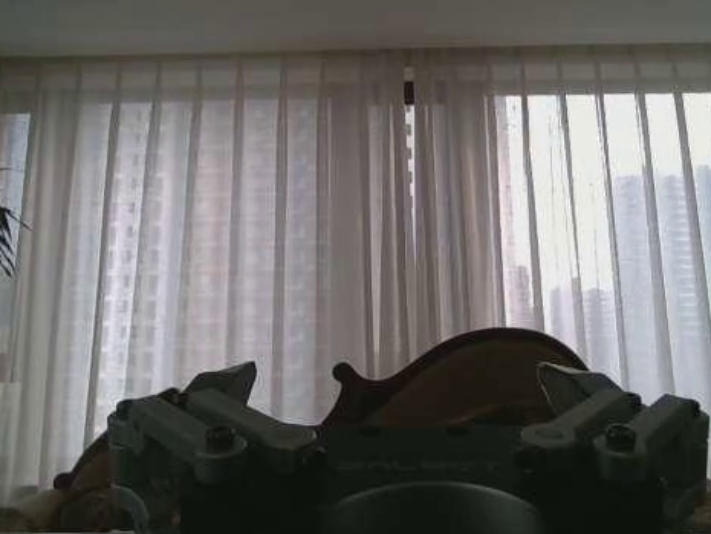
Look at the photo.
Where along the depth axis is the spot at pixel [199, 331], counting from the camera? Roughly is fine. 2.5 meters
Where along the depth axis is the spot at pixel [378, 393], counting from the camera? Roughly is fine. 1.9 meters
Where along the depth axis is the spot at pixel [366, 26], counting from the camera? Roughly is fine. 2.3 meters
Where along the depth axis is the spot at pixel [500, 286], counting from the camera? Roughly is fine. 2.5 meters
Where along the depth axis is the spot at pixel [144, 68], counting from the camera? Roughly is fine. 2.7 meters
Where along the depth axis is the spot at pixel [309, 349], counting from the camera? Roughly is fine. 2.5 meters
So how far away from us is the spot at pixel [182, 91] in this picture? Roughly is fine. 2.7 meters
